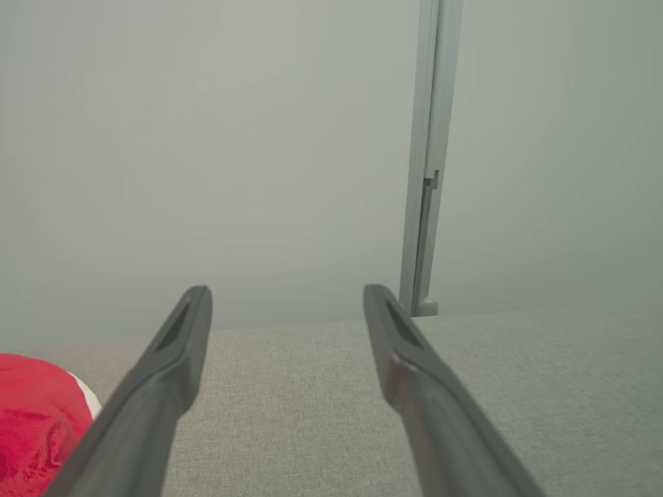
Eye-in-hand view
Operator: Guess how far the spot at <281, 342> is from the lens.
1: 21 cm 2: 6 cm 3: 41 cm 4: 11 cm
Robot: 3
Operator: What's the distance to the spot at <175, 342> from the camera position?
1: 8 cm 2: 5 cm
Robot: 1
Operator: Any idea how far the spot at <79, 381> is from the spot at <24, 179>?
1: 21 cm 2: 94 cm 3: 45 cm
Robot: 3
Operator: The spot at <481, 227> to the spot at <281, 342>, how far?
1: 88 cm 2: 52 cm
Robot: 2
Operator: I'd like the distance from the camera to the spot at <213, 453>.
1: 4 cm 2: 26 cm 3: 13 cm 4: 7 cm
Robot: 2
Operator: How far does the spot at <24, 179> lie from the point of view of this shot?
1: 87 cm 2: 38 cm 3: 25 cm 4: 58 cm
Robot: 4
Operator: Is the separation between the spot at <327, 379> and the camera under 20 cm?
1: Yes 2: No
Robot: 2
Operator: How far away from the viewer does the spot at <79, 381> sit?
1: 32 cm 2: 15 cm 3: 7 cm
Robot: 1
